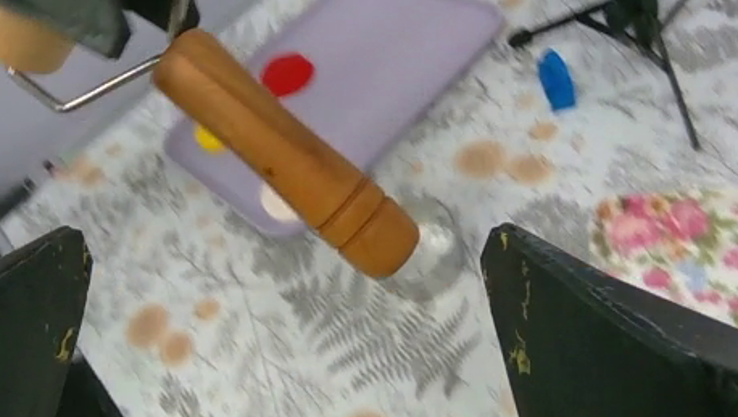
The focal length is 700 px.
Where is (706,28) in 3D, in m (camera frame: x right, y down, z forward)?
(0.270, -0.147, 0.584)

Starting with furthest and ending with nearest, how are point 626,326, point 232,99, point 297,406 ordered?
point 297,406 → point 232,99 → point 626,326

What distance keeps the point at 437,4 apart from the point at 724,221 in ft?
1.145

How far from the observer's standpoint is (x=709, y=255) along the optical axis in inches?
18.46

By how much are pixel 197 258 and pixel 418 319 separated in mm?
208

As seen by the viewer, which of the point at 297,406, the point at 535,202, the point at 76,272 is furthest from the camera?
the point at 535,202

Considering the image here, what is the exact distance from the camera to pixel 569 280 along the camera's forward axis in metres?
0.113

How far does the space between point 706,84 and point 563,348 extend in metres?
0.506

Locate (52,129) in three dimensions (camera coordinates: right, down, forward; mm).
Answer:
(-390, -96, 814)

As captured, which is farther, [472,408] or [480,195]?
[480,195]

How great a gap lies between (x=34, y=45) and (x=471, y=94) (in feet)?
1.418

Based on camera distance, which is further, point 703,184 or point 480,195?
point 480,195

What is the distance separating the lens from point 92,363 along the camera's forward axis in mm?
564

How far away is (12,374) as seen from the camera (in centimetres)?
10.6

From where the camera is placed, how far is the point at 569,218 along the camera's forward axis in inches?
20.31

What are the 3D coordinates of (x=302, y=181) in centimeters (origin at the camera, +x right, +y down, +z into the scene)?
(-2.4, -1.0, 24.8)

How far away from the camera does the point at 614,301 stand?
104mm

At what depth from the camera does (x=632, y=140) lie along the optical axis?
54.1cm

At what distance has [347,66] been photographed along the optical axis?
0.685 m

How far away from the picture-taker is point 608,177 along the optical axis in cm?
52.7

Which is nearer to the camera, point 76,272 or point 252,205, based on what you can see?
point 76,272

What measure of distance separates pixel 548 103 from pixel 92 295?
42.7 centimetres

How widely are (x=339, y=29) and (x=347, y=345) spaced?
1.181 ft
